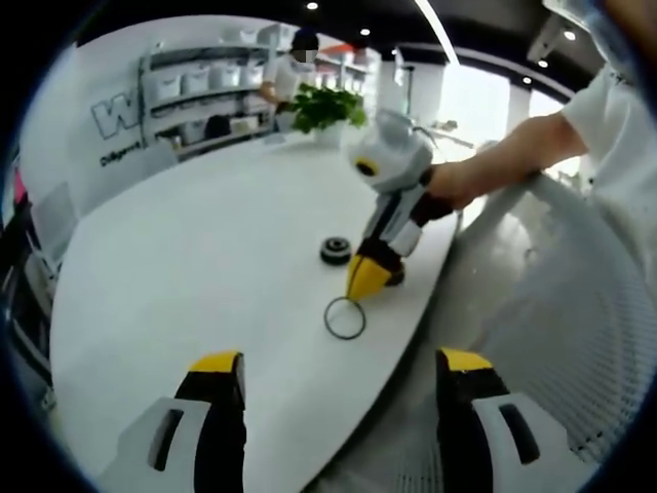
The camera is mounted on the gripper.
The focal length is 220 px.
* **depth reading for point column 376, row 285:** 8 in
* **camera range to point column 171, row 165:** 36 in
* **point column 472, row 108 camera distance:** 124 in
* **shallower of point column 389, row 223 and point column 354, row 111:** point column 389, row 223
* **distance camera to point column 290, row 354:** 7 in
* **sensor-to-point column 245, row 128 distance:** 83 in
* **3D dist point column 389, row 223 to point column 290, row 354:** 6 in
